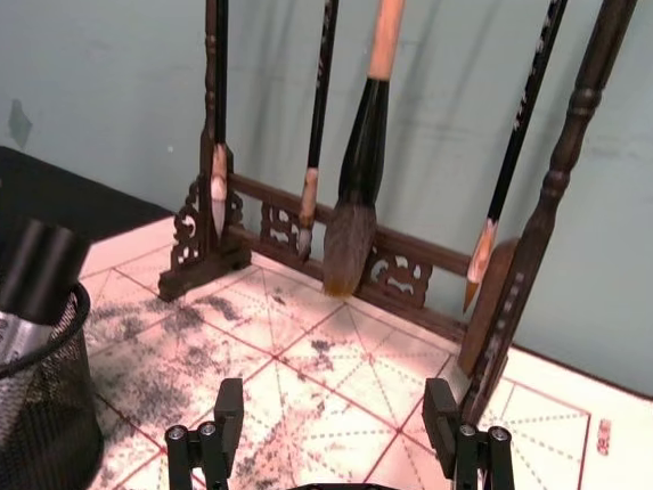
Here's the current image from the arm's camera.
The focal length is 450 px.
Question: Which is at less depth: pixel (x=235, y=9) or pixel (x=215, y=88)?
(A) pixel (x=235, y=9)
(B) pixel (x=215, y=88)
Answer: (B) pixel (x=215, y=88)

Question: Given 170 mm, is pixel (x=547, y=370) nearer the camera than that?
(A) Yes
(B) No
Answer: (B) No

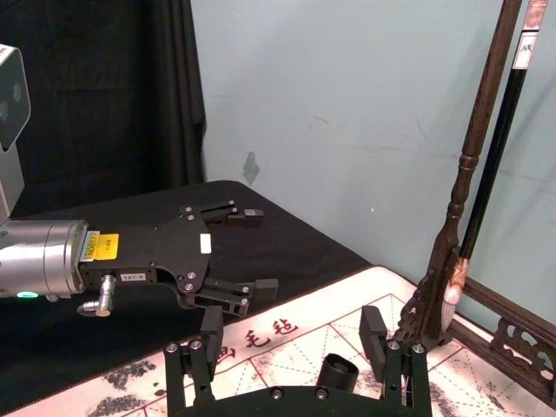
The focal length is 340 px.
Question: Which is at less depth: pixel (x=274, y=267) or pixel (x=485, y=157)?
(A) pixel (x=274, y=267)
(B) pixel (x=485, y=157)
Answer: (B) pixel (x=485, y=157)

Question: Given 200 mm, is pixel (x=118, y=333) nearer the camera than that?
(A) Yes
(B) No
Answer: (B) No

